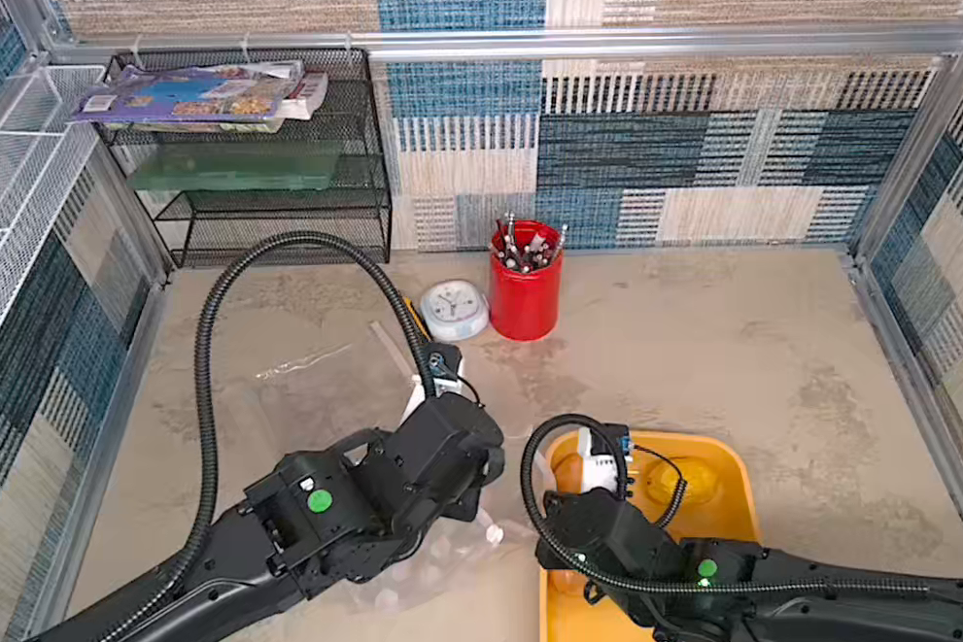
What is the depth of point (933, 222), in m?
1.086
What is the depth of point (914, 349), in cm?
114.4
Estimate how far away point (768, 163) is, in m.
1.146
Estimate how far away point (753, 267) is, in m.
1.222
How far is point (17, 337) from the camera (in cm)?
89.8
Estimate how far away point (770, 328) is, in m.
1.129
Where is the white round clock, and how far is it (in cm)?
(450, 311), 111.6 cm
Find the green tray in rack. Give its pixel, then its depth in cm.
(198, 164), 100.1 cm
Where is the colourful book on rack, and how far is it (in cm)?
(230, 95), 83.3 cm
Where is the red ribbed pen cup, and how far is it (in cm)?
(524, 294), 110.5 cm
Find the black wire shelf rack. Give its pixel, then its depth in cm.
(250, 157), 105.8 cm
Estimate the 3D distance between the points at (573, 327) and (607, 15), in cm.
45.1
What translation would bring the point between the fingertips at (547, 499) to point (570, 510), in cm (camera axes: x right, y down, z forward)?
0.4, -3.5, -18.8
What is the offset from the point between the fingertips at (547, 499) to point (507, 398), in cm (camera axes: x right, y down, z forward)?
-3.6, -8.5, 27.3
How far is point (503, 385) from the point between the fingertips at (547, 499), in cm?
29.4
